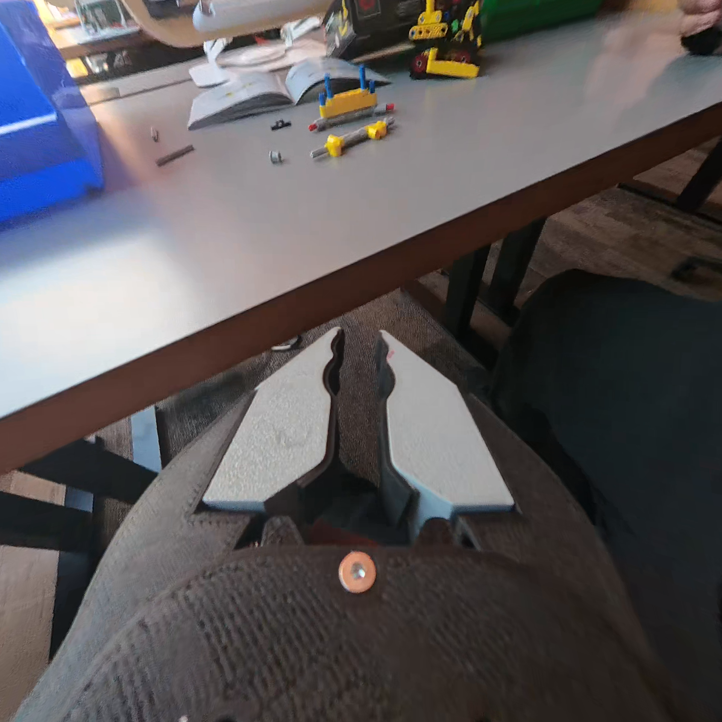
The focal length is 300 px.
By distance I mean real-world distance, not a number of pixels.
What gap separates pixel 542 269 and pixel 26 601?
179.4 centimetres

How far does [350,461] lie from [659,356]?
2.354ft

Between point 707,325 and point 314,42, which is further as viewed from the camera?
point 314,42

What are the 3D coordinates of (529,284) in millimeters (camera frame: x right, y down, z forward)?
(617, -282, 1109)

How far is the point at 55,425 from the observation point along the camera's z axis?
0.140m

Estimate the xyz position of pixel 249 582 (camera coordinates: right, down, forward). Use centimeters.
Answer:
(-1.8, 3.6, 4.9)

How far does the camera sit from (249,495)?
0.214 feet

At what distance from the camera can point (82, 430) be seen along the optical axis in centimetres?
14.7

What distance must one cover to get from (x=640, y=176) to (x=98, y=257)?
81.90 inches

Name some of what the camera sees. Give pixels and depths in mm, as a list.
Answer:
- dark chair [605,390]: 241 mm

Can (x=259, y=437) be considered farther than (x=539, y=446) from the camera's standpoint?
No

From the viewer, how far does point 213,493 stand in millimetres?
66

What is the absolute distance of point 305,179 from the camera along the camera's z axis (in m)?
0.228

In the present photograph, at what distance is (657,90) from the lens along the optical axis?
0.830ft

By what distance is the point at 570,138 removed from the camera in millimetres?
219

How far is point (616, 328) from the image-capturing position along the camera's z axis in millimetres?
259

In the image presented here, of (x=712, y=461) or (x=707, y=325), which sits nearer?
(x=712, y=461)

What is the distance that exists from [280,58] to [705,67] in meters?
0.539
